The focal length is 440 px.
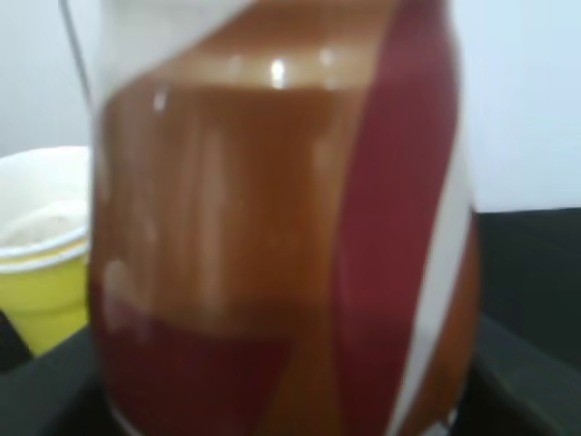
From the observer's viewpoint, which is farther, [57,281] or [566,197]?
[566,197]

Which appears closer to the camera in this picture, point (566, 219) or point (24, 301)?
point (24, 301)

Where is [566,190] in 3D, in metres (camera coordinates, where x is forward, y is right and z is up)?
(0.288, 0.175, 0.007)

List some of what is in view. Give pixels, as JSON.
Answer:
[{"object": "coffee", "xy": [282, 228]}, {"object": "yellow paper cup", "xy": [41, 246]}]

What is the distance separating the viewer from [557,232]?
0.886 ft

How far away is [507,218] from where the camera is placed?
11.06 inches

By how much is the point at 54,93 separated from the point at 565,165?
0.299 metres

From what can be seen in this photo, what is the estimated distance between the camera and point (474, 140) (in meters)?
0.272

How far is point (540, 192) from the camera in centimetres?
28.9

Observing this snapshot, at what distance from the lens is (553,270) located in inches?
9.72

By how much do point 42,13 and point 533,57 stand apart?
0.251 m

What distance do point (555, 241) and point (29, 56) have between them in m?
0.303

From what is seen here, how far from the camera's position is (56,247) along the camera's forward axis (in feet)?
0.437

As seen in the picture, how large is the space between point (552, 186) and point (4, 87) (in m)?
0.323

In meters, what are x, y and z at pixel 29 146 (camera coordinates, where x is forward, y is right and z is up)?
(0.252, -0.147, 0.031)

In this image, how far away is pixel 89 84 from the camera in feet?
0.745

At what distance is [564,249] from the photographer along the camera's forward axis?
260mm
